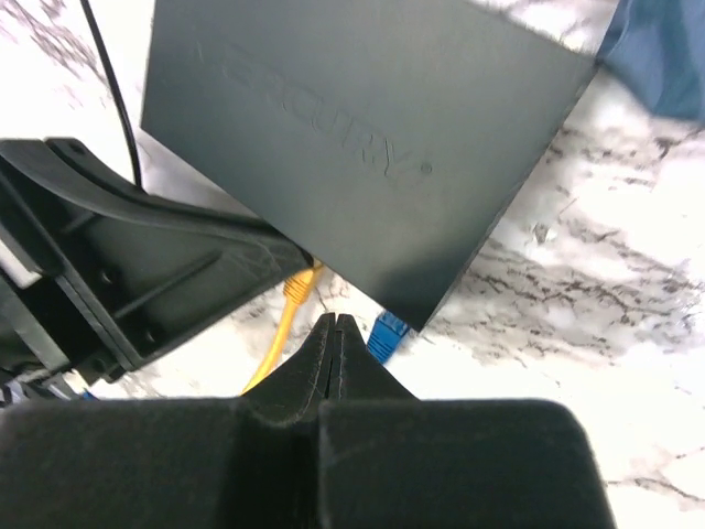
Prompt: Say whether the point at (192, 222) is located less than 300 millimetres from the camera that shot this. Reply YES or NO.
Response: YES.

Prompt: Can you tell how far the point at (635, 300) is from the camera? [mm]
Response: Roughly 139 millimetres.

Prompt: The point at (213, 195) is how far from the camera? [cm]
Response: 22.6 centimetres.

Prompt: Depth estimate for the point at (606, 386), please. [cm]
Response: 15.3 centimetres.

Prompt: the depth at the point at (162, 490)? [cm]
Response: 3.0 centimetres.

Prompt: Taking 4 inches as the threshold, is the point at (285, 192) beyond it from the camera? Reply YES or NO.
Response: YES.

